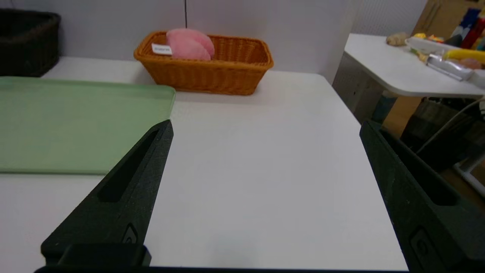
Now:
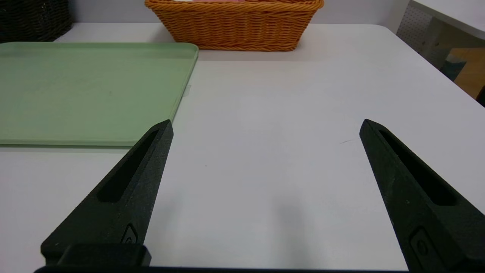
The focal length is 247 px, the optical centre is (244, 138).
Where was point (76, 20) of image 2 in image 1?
[63, 54]
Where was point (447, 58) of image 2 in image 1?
[382, 95]
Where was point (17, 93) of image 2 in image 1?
[23, 126]
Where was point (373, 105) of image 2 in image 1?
[304, 143]
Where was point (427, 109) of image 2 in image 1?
[340, 147]
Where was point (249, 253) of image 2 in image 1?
[214, 245]
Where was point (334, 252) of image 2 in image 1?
[266, 243]
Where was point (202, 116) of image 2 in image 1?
[180, 150]
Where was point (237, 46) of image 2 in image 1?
[207, 90]
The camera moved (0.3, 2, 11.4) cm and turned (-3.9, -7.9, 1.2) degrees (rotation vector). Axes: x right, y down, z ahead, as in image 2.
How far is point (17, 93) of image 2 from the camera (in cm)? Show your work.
Match in image 1: (23, 126)
Lens distortion: small
With the camera's turn undone = (23, 126) rotated by (3.9, 7.9, -1.2) degrees = (77, 115)
Disparity in x = 77 - 17 = 60 px
Pixels from centre = 77 - 244 = -167 px
Depth = (focal length * move right - pixels from centre * move ahead) / disparity = (247 * 0.3 - (-167) * 11.4) / 60 = (74.1 - (-1903.8)) / 60 = 1977.9 / 60 = 33.0 cm
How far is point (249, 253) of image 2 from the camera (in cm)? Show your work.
Match in image 1: (214, 245)
Lens distortion: small
With the camera's turn undone = (214, 245) rotated by (3.9, 7.9, -1.2) degrees = (251, 225)
Disparity in y = 225 - 253 = -28 px
Pixels from centre = 225 - 138 = 87 px
Depth = (focal length * move down - pixels from centre * move ahead) / disparity = (247 * 2 - 87 * 11.4) / (-28) = (494 - 991.8) / (-28) = -497.8 / (-28) = 17.8 cm
